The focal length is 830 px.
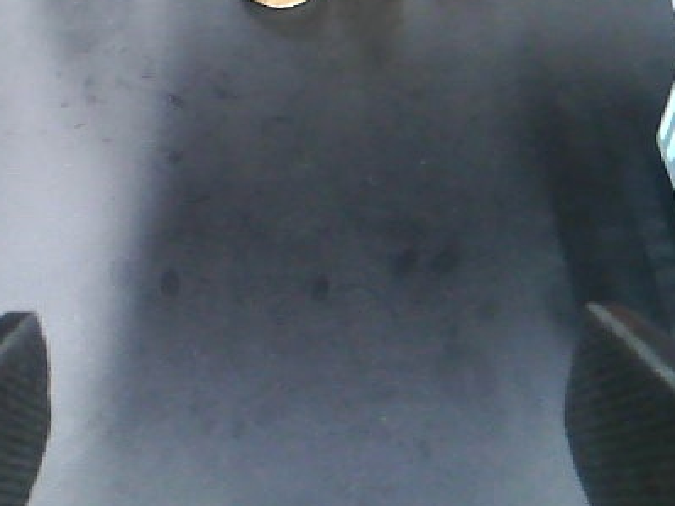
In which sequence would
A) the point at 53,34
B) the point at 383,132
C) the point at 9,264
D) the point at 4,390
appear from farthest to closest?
1. the point at 53,34
2. the point at 383,132
3. the point at 9,264
4. the point at 4,390

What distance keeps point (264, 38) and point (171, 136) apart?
105mm

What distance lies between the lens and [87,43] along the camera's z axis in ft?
1.977

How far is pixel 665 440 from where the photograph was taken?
3.92 inches

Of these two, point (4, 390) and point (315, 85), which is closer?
point (4, 390)

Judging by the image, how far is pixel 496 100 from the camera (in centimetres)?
56.2

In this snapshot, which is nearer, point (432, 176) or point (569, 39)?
point (432, 176)

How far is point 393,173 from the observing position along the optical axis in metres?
0.537

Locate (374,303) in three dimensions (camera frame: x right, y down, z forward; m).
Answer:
(0.021, 0.029, 0.494)

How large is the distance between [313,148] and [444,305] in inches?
5.39

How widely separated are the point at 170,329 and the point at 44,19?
0.923ft

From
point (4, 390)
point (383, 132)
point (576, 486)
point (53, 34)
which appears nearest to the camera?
point (4, 390)

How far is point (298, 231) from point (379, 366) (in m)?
0.099

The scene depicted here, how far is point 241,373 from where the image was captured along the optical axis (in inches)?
18.71

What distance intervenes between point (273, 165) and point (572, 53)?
8.75 inches

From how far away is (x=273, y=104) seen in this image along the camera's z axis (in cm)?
56.8

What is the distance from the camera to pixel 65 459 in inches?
18.03

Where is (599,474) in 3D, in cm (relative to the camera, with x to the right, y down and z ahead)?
(3.5, 3.0, 12.1)

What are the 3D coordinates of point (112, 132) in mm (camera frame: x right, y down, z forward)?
(-153, -81, 562)

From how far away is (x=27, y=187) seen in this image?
0.543m

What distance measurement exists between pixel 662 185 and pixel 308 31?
26.1cm

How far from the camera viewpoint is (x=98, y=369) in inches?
18.91

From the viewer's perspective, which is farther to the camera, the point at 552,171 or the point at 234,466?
the point at 552,171
